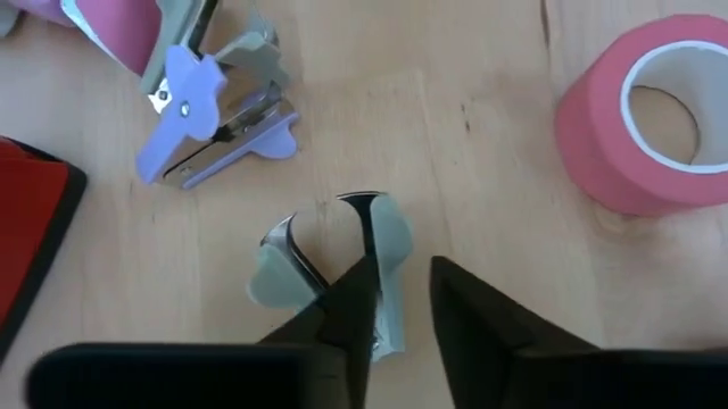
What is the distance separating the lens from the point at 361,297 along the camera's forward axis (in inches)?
3.02

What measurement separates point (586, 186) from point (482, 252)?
45mm

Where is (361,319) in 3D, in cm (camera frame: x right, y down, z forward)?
(-0.1, 2.1, 6.9)

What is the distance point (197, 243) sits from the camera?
0.144m

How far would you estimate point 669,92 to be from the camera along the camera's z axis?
0.141 meters

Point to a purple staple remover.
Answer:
[217,114]

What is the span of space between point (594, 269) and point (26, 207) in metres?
0.203

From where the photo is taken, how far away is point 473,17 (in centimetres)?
15.3

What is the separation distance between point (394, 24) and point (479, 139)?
2.40 inches

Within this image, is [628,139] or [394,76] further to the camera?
[394,76]

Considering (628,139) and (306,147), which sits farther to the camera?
(306,147)

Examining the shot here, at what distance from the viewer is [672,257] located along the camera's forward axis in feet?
0.436

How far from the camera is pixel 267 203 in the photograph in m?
0.145

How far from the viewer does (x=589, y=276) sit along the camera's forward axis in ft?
0.438

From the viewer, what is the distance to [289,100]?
152 millimetres

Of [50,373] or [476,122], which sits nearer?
[50,373]

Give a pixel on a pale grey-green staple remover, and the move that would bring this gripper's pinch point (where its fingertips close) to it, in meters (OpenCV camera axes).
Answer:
(279,280), offset (-0.042, 0.007, 0.024)

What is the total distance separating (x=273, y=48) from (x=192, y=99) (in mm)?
32

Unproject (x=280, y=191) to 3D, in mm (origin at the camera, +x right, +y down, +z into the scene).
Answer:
(-34, -7, 146)
